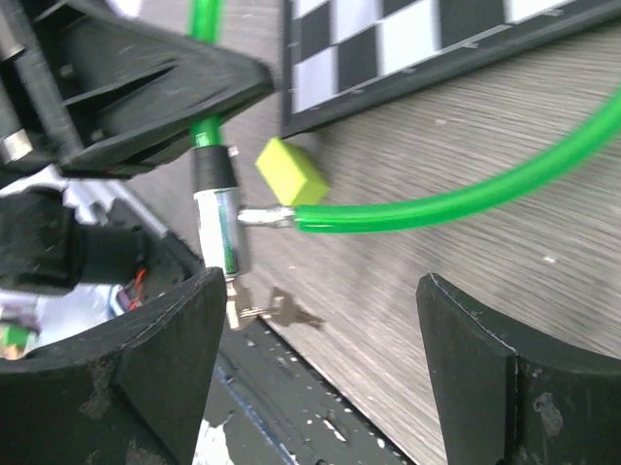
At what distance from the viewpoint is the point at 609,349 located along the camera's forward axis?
6.55 inches

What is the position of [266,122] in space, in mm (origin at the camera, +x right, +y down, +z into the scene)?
(-35, -90, 343)

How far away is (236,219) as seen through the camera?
7.27 inches

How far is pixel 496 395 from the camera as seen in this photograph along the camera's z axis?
0.08m

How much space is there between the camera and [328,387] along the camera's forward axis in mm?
268

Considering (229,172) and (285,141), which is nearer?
(229,172)

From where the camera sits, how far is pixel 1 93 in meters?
0.17

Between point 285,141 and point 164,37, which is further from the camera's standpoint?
point 285,141

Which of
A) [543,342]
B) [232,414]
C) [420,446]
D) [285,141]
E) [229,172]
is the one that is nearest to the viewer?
[543,342]

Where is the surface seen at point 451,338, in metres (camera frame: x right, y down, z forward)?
(0.037, 0.028, 0.108)

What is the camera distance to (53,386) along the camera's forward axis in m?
0.06

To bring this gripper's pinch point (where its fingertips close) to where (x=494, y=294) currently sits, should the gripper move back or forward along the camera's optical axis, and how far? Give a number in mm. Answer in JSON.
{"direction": "forward", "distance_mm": 52}

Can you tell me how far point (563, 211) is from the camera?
0.606 ft

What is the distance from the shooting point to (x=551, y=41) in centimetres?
19.6

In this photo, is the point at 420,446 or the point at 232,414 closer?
the point at 420,446

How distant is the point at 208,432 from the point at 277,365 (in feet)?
0.32

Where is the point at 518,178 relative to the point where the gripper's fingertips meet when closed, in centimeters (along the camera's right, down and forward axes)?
(8.0, -3.9, 1.5)

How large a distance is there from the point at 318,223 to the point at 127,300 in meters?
0.37

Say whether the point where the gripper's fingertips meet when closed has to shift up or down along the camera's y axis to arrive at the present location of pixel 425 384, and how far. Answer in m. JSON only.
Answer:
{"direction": "down", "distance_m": 0.064}

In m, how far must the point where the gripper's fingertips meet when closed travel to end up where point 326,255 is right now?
0.13

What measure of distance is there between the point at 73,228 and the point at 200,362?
0.33 meters

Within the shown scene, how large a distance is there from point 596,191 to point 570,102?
0.04m

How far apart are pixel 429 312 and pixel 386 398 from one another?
12.7 centimetres

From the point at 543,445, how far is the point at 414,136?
0.666 ft

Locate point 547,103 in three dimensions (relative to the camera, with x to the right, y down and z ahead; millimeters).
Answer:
(114, -62, 194)

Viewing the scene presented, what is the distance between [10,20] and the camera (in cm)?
17.0

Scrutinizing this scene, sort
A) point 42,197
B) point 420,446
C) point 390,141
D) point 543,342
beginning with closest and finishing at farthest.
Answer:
point 543,342
point 420,446
point 390,141
point 42,197
